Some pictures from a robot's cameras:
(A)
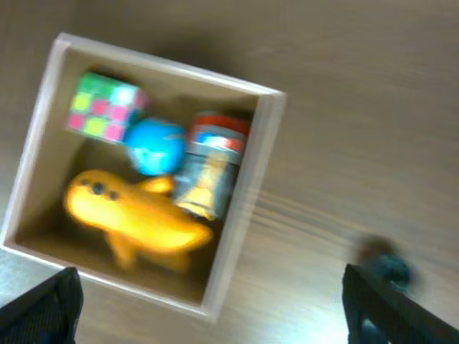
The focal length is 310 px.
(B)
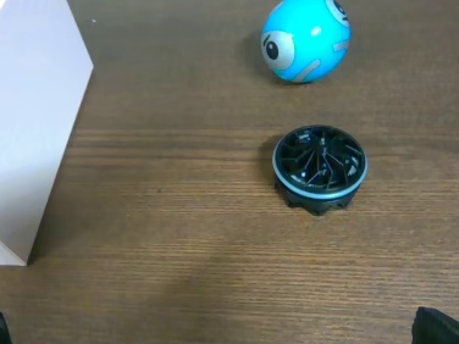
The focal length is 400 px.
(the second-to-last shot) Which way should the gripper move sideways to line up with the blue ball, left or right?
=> left
